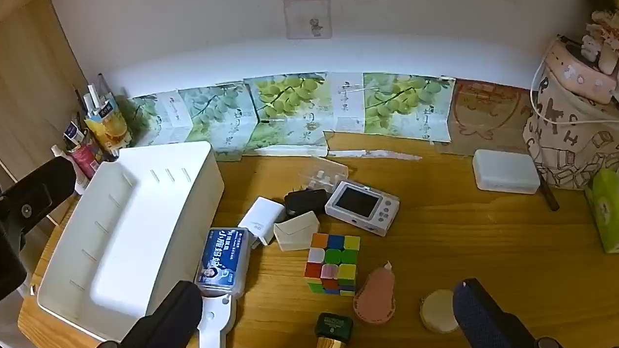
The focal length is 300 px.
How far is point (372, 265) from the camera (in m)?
0.37
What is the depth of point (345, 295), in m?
0.35
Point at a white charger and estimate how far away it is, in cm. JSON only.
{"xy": [263, 221], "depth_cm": 39.6}
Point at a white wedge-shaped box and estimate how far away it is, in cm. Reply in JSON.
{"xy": [297, 231], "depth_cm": 38.6}
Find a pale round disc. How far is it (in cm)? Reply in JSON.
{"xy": [440, 310], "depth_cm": 31.1}
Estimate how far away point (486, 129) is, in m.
0.51
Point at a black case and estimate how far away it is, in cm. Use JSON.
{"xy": [306, 200], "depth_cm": 41.8}
